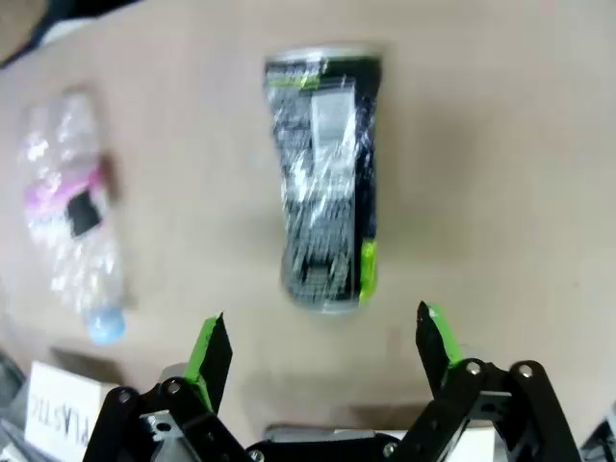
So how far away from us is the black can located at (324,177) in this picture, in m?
Somewhere near 0.138 meters.
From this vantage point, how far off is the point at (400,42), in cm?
It's about 14.4 centimeters away.
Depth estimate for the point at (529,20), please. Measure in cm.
12.7 centimeters, roughly.
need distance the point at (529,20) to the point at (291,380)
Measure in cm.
roughly 27.1 centimeters
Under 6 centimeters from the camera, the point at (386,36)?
Nope.
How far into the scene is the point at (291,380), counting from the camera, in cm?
It's roughly 23.8 centimeters from the lens.
